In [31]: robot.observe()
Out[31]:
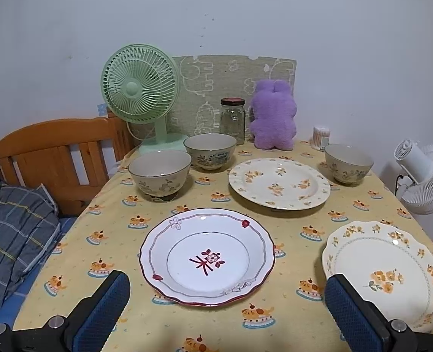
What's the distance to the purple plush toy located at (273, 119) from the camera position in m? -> 0.654
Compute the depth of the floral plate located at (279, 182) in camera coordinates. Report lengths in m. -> 0.496
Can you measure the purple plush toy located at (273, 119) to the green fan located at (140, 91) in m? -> 0.374
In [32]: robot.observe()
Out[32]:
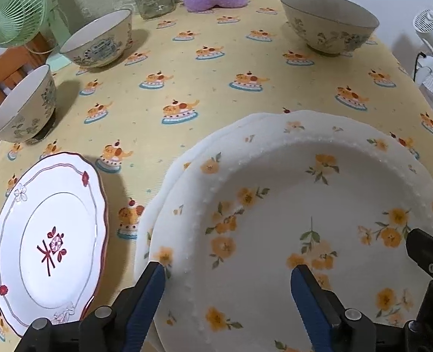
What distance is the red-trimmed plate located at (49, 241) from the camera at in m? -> 0.179
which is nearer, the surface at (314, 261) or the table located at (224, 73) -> surface at (314, 261)
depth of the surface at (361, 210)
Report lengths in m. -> 0.138
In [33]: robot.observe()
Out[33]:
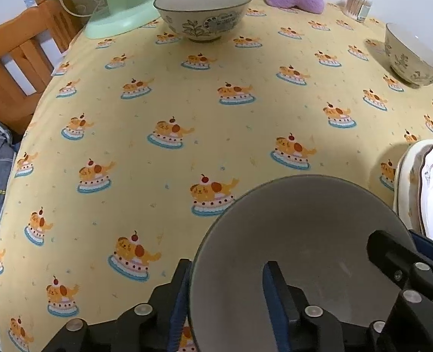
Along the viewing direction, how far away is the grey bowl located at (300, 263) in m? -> 0.128
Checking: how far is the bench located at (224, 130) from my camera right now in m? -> 0.217
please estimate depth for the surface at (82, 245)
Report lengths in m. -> 0.170
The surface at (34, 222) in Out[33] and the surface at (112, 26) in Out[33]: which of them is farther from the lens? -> surface at (112, 26) in Out[33]
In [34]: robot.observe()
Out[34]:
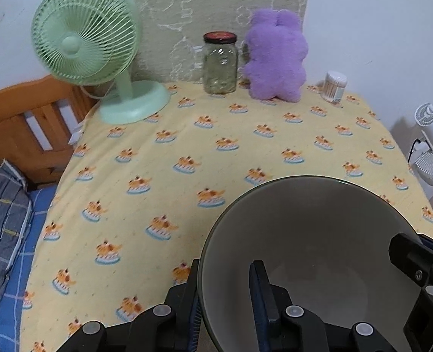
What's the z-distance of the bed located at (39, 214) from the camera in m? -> 0.658
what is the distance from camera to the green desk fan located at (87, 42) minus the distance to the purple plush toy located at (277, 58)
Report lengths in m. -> -0.157
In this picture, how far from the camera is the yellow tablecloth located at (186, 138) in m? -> 0.420
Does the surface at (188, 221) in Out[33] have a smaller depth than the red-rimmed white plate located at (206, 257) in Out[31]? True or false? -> True.
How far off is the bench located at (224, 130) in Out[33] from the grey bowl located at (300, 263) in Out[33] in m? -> 0.137
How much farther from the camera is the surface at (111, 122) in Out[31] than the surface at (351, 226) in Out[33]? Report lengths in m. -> 0.630
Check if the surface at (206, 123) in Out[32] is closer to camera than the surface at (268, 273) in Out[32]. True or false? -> False.
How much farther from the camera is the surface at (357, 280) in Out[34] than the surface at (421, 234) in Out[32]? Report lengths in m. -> 0.025
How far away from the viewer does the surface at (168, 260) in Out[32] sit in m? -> 0.120
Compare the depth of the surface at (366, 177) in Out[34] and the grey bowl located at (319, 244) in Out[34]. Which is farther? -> surface at (366, 177) in Out[34]
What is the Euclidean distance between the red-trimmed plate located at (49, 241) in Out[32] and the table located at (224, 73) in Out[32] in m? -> 0.259
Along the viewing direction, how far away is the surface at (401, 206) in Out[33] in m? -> 0.137
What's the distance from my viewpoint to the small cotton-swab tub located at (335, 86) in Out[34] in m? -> 0.488
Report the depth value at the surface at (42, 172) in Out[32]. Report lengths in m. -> 0.193
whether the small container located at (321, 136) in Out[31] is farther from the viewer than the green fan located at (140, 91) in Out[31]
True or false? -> True.
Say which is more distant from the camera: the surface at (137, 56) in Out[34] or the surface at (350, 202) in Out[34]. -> surface at (137, 56) in Out[34]
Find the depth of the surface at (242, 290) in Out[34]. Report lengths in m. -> 0.114
